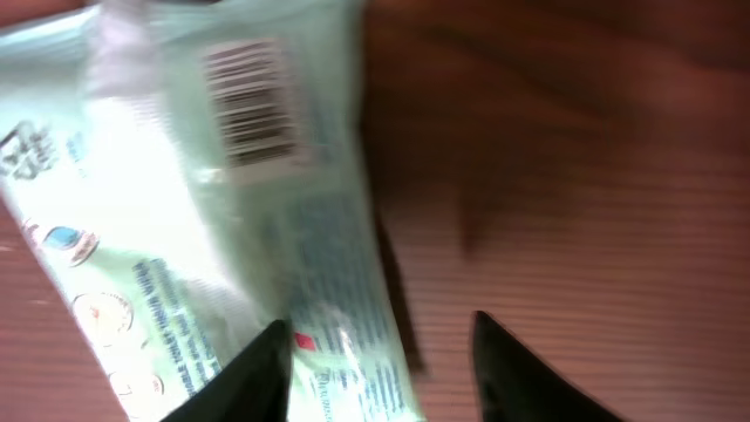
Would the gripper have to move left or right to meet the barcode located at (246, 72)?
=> left
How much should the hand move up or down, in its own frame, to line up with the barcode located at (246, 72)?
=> 63 millimeters up
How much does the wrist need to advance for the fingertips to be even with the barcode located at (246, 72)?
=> 22 millimeters
